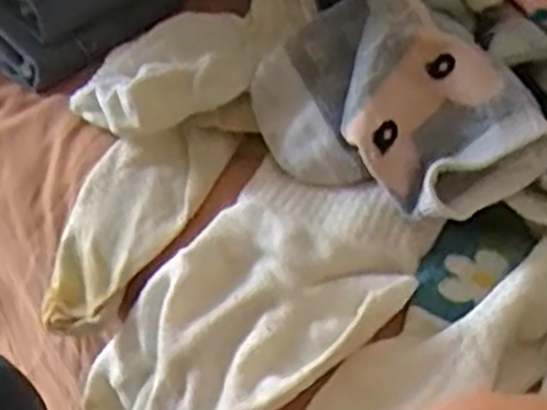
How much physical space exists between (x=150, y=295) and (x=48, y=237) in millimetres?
90

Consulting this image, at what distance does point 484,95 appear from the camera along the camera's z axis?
0.985ft

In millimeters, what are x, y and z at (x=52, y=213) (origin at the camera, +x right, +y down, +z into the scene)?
(-113, 5, 392)

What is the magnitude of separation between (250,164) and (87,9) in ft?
0.460

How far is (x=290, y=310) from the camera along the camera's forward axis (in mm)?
317

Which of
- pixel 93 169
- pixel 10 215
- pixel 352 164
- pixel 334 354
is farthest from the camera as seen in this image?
pixel 10 215

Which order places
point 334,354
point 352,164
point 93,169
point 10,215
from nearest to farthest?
point 334,354 < point 352,164 < point 93,169 < point 10,215

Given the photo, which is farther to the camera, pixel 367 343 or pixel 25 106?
pixel 25 106

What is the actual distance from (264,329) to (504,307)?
0.306 feet

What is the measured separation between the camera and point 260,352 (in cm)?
31.4

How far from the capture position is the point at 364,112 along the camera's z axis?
0.307 meters

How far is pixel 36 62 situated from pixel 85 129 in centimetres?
5.0

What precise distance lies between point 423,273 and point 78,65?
0.221 metres

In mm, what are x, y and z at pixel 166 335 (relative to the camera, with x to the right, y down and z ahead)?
(-46, 56, 330)

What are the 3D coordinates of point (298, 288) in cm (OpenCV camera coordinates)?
(1.0, 3.4, 31.9)

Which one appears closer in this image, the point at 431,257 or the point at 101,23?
the point at 431,257

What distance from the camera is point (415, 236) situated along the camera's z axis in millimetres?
322

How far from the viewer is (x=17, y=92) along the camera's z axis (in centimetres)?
41.6

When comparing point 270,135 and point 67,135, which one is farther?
point 67,135

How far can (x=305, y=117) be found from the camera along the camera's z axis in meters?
0.344

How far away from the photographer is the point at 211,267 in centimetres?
32.7

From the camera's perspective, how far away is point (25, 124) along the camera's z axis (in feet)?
1.321

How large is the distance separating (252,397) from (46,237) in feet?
0.516
